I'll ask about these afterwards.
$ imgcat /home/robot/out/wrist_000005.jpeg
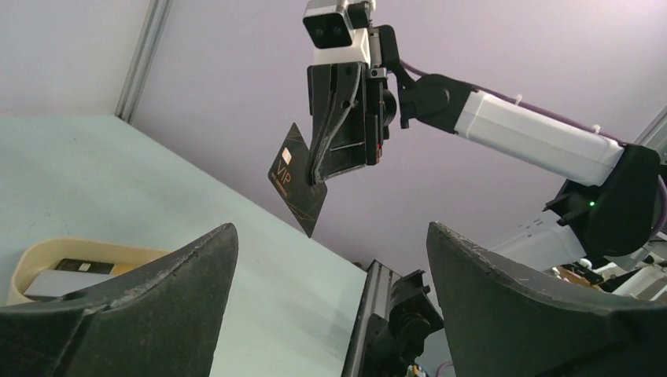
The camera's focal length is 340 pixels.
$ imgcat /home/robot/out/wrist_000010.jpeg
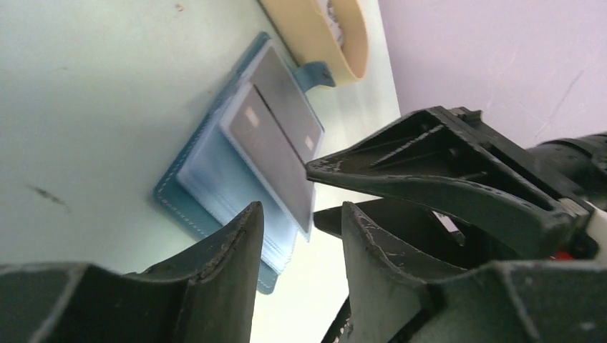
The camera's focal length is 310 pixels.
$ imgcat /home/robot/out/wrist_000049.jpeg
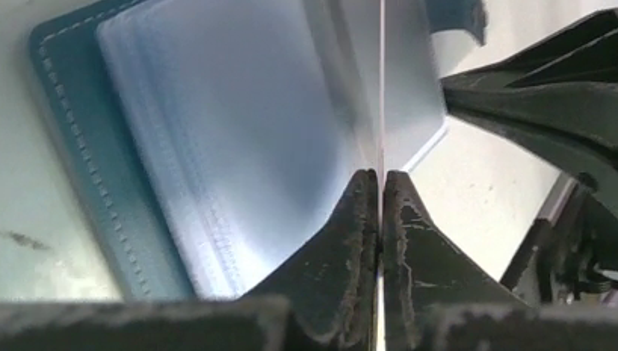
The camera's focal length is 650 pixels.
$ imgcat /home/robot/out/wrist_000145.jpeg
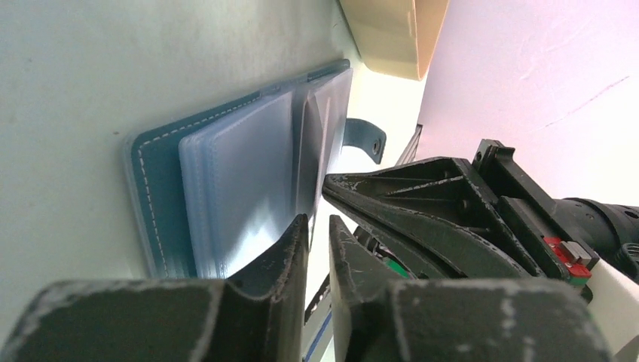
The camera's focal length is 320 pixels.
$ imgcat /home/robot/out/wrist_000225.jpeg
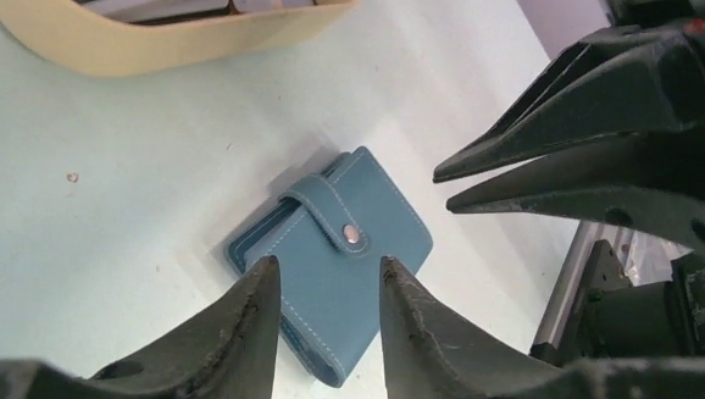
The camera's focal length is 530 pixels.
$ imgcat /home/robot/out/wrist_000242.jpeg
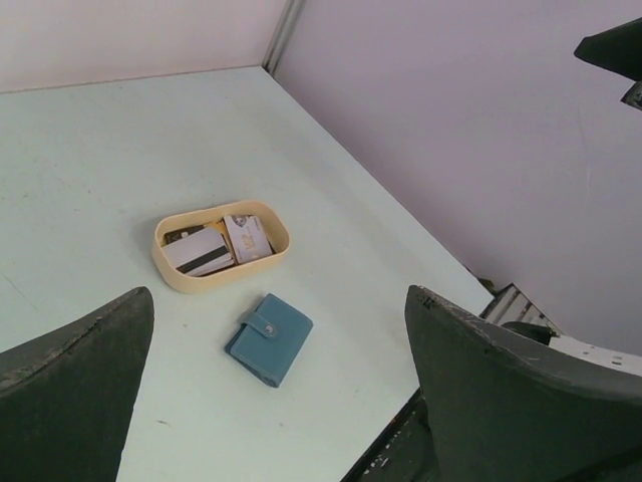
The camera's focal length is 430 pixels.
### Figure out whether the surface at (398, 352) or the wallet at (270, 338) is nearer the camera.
Going with the wallet at (270, 338).

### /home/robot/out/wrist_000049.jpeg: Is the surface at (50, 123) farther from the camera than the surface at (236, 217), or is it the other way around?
The surface at (236, 217) is more distant.

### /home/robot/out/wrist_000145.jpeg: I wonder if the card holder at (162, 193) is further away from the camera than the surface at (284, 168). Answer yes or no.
No

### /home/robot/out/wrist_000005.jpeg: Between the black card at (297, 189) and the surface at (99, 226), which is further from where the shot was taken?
I think the surface at (99, 226).

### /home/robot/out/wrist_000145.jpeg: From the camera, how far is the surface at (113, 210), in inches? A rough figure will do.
I'd say 3 in.

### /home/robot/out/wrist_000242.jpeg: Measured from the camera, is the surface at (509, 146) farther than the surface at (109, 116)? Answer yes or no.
Yes

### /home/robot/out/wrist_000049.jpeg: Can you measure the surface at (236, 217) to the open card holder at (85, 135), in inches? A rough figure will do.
That's roughly 2 in.

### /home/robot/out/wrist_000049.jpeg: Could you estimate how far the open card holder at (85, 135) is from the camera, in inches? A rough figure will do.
About 6 in from the camera.

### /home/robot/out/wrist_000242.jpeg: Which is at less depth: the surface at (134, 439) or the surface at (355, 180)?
The surface at (134, 439) is nearer the lens.

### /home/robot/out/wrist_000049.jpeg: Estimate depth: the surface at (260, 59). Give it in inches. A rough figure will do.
It's roughly 7 in from the lens.

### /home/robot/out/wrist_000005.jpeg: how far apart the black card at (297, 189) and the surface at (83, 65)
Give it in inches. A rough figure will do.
Around 27 in.

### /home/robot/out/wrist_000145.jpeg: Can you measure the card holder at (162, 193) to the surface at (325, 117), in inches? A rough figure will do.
Around 4 in, point to point.

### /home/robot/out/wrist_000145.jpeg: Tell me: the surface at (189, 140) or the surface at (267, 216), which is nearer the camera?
the surface at (189, 140)

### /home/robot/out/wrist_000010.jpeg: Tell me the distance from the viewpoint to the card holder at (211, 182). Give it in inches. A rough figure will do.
The depth is 6 in.

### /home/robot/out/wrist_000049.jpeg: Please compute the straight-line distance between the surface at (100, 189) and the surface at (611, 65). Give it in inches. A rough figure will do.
roughly 7 in

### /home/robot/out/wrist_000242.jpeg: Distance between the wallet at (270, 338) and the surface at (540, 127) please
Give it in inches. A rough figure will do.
Approximately 23 in.

